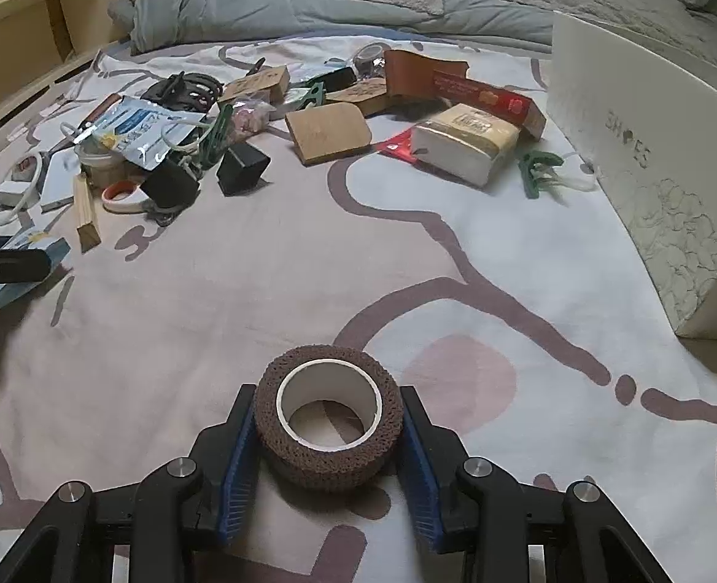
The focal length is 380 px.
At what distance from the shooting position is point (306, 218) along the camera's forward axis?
198 mm

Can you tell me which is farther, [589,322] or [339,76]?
[339,76]

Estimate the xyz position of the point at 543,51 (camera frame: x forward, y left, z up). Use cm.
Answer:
(61.6, -40.2, 50.5)

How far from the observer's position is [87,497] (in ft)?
0.184

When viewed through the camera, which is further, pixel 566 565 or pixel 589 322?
pixel 589 322

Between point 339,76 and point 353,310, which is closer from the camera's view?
point 353,310

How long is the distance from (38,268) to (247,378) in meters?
0.144

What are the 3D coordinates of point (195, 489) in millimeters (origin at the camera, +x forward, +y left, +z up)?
(67, 34, -42)

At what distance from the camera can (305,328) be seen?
0.147 metres

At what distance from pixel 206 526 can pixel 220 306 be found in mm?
108

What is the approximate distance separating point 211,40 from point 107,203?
695 mm

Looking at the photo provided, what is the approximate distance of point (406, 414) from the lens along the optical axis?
3.99 inches

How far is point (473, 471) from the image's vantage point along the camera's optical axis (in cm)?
7.5

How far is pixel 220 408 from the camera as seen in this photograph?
0.122 m

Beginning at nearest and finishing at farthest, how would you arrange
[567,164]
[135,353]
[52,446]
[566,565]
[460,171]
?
1. [566,565]
2. [52,446]
3. [135,353]
4. [460,171]
5. [567,164]

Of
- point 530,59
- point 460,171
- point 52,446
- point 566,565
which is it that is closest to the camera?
point 566,565

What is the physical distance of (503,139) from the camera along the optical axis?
8.66 inches

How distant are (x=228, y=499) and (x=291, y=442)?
25 mm

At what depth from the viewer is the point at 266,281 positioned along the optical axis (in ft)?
0.544

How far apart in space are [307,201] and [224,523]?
7.02 inches

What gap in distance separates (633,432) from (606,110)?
0.220 metres

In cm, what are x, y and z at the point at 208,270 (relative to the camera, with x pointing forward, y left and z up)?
(17.1, 7.1, 1.0)

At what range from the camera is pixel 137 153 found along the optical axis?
22.3 cm
